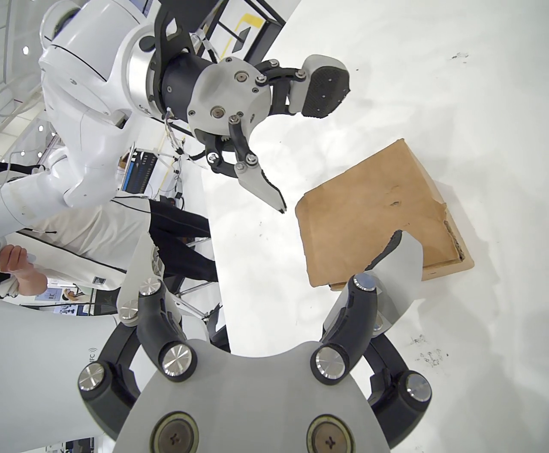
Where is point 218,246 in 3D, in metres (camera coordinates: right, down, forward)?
(-0.099, 0.059, 0.455)

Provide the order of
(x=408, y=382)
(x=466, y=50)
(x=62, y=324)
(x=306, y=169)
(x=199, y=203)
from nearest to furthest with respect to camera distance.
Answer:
(x=408, y=382) < (x=466, y=50) < (x=306, y=169) < (x=62, y=324) < (x=199, y=203)

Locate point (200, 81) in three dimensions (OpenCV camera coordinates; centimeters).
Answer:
(-5.1, -11.2, 16.3)

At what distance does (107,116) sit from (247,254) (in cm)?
26.9

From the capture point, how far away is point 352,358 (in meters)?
0.06

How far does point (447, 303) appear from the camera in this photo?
14.9 centimetres

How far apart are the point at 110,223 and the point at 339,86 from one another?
2.867ft

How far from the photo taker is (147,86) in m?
0.17

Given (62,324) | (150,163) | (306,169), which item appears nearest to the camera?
(306,169)

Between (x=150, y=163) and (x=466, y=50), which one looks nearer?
(x=466, y=50)

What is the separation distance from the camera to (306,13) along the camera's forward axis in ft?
1.19

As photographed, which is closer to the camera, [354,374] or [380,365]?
[380,365]

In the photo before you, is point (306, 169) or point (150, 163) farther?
point (150, 163)

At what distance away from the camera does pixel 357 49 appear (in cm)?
26.0

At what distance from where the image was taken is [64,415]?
0.27 m

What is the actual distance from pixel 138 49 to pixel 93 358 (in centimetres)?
44.4

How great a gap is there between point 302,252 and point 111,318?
1.370ft

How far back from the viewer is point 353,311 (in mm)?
72

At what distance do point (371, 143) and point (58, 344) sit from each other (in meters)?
0.55

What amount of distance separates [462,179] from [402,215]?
0.301 feet

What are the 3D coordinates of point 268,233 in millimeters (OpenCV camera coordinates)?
(8, 23, 334)

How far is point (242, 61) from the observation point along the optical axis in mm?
167

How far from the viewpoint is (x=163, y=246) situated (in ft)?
2.88
